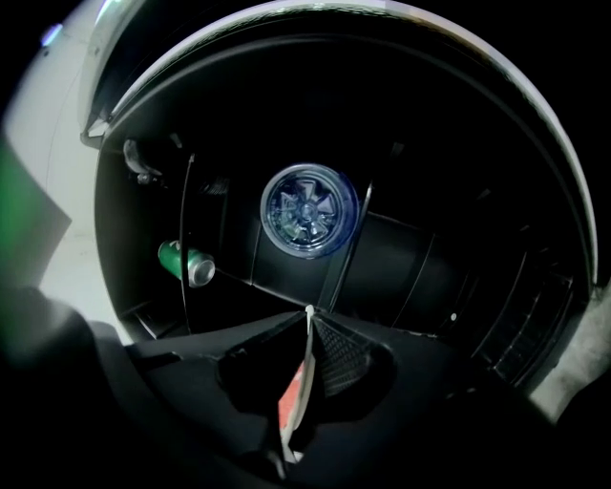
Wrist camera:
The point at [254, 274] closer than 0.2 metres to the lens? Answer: Nope
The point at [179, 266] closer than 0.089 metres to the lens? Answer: Nope
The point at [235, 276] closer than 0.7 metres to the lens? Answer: Yep
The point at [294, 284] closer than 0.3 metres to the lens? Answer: Nope
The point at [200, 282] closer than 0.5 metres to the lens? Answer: Yep
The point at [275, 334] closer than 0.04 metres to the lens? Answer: Nope
